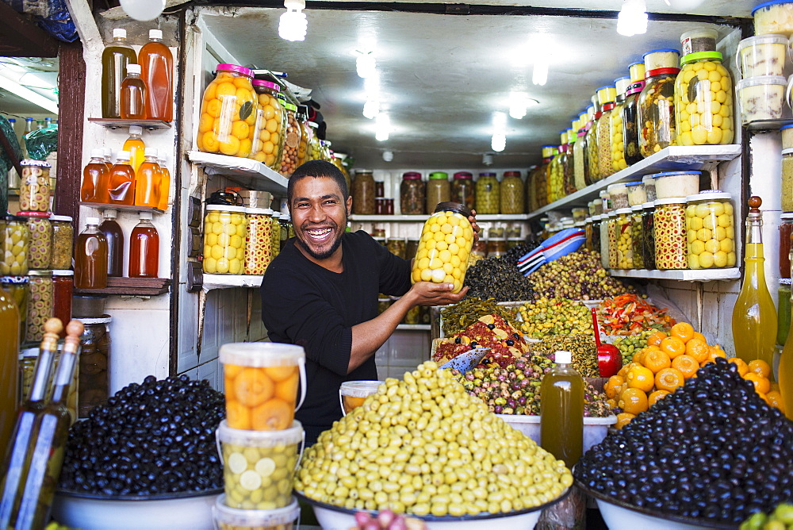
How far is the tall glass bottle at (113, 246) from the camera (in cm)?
236.5
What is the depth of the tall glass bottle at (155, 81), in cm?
241.2
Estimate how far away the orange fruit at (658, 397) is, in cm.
201.7
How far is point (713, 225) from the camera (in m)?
2.46
